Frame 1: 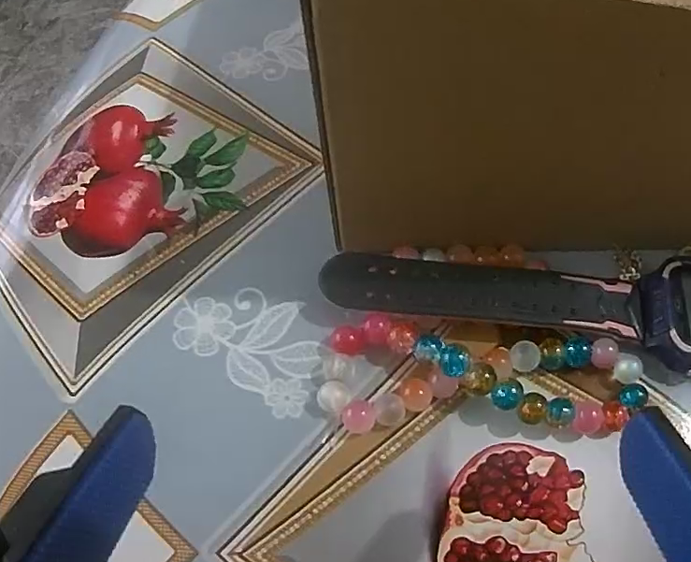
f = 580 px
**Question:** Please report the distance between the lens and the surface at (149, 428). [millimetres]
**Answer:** 111

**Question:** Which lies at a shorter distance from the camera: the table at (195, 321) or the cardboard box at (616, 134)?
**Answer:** cardboard box

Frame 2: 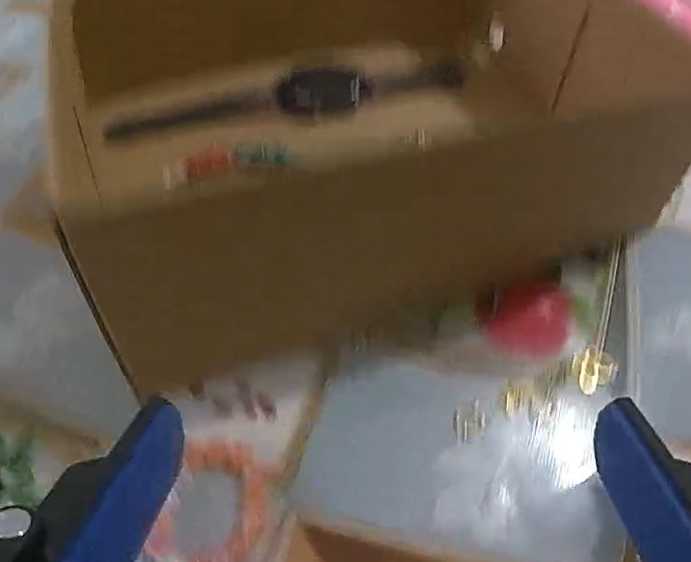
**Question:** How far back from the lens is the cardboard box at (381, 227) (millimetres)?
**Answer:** 186

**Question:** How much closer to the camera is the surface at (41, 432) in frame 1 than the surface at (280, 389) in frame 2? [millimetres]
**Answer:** 51

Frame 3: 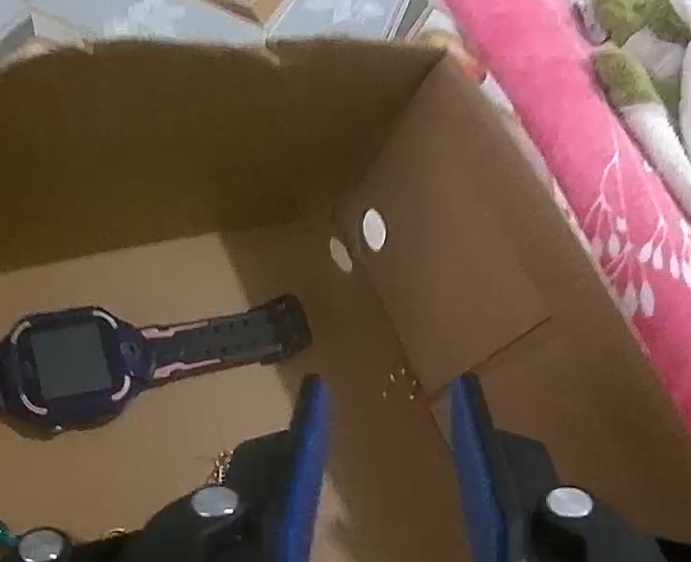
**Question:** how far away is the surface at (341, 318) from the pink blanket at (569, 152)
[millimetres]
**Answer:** 245

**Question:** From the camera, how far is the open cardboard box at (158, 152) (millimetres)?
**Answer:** 184

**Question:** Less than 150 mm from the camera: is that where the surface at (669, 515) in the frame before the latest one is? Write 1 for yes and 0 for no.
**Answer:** 1

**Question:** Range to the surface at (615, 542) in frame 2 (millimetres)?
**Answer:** 198

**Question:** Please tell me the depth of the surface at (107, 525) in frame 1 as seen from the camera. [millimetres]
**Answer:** 90

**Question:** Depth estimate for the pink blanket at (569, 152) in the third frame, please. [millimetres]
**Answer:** 398

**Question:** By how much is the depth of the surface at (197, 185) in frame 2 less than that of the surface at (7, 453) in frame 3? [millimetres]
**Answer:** 26

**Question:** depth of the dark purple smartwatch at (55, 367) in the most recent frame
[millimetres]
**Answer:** 180

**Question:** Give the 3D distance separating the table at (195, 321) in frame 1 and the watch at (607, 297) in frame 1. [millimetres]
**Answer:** 139

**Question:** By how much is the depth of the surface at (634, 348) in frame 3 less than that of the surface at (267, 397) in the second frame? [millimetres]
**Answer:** 64

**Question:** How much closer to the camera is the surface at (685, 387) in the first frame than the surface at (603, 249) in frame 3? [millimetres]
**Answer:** 203

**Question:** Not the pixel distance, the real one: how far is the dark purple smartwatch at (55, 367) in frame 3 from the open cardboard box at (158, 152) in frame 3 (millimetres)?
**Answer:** 82

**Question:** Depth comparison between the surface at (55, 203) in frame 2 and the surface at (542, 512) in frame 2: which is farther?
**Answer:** surface at (542, 512) in frame 2

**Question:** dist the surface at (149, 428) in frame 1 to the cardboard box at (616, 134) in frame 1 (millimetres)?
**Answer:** 135

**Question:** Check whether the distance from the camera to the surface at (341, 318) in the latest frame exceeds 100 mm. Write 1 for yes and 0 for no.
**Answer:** 1

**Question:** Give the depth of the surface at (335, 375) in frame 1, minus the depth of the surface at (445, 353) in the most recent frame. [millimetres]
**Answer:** -57

